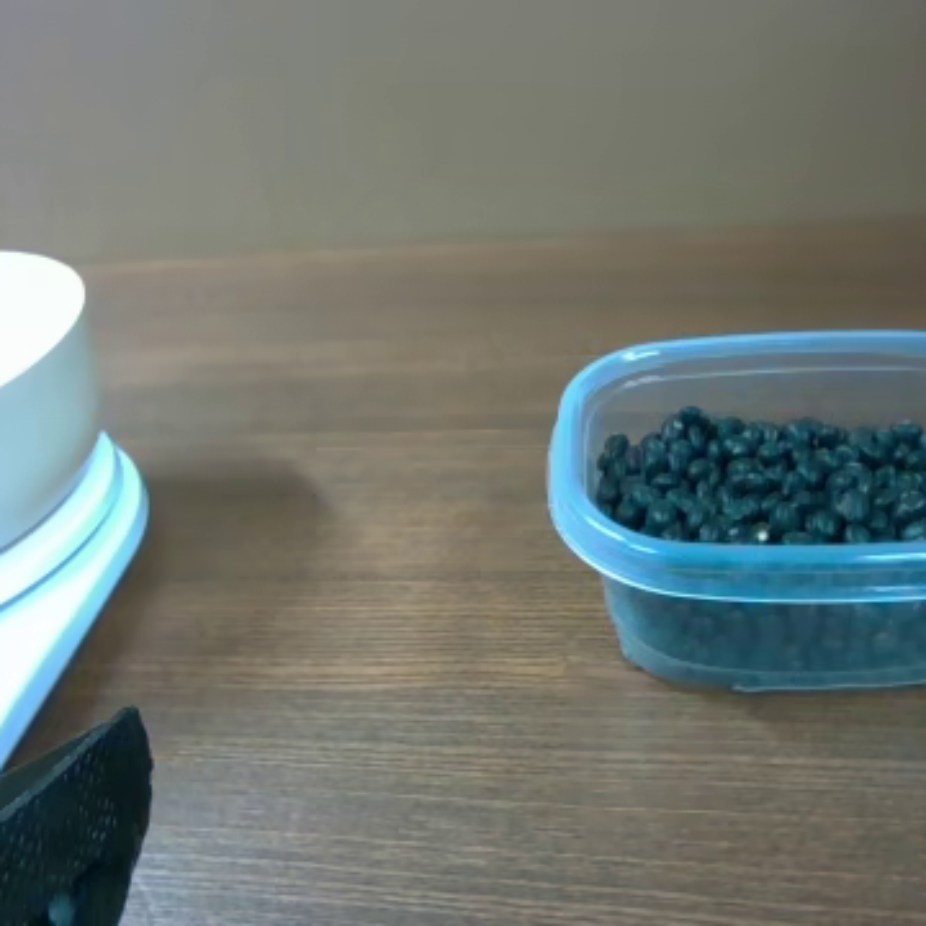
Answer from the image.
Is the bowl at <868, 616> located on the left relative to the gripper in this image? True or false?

false

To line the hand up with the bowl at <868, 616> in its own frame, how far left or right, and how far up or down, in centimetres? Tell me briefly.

Shift 8.6 cm right and 6.4 cm down.

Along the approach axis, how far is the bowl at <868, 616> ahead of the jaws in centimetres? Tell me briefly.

Something like 12.2 cm.

